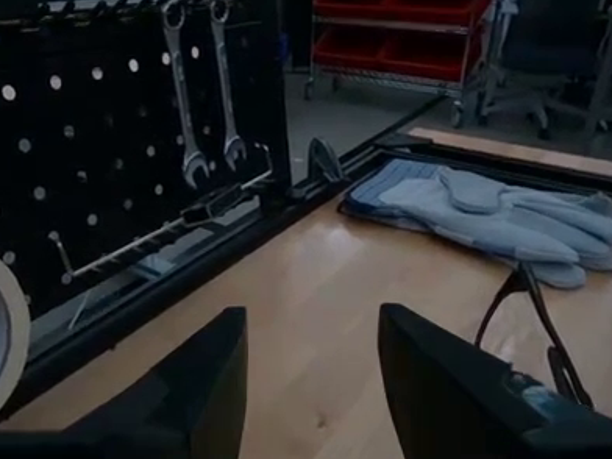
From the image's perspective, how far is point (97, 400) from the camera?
12.45 inches

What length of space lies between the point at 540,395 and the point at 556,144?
322.4 cm

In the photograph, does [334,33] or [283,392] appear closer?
[283,392]

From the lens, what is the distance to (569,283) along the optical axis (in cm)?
43.9

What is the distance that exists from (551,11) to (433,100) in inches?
34.45

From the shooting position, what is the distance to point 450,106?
3.578 m

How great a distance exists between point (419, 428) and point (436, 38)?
11.591ft

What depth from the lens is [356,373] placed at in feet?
1.138

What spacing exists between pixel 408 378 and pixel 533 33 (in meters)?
3.576

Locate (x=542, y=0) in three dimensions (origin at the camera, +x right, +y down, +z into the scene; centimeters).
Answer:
(137.8, -134.1, 309.7)

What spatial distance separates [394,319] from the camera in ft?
0.320

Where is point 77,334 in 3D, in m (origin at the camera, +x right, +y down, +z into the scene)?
(-0.164, 0.075, 0.346)

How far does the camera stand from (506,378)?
2.87 inches

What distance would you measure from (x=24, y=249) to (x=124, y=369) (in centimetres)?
10.6

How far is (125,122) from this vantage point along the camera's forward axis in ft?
1.182

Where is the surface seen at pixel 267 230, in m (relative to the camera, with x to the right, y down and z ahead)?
(-0.039, 0.001, 0.504)

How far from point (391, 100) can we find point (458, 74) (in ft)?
2.094

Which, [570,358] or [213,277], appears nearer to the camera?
[570,358]

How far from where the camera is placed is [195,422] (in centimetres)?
6.0

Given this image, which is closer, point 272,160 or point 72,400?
point 72,400

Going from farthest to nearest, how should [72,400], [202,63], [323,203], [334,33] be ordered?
[334,33] > [323,203] > [202,63] > [72,400]

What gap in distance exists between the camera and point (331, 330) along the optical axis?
1.268 ft

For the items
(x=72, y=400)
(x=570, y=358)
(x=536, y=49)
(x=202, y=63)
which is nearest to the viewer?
(x=72, y=400)
